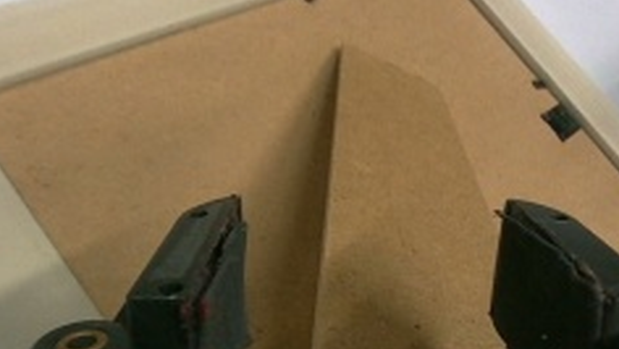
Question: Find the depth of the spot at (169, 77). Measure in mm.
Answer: 180 millimetres

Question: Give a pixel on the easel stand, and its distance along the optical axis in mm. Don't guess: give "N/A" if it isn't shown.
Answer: (381, 305), 100 millimetres

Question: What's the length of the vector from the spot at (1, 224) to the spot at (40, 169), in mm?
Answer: 20 millimetres

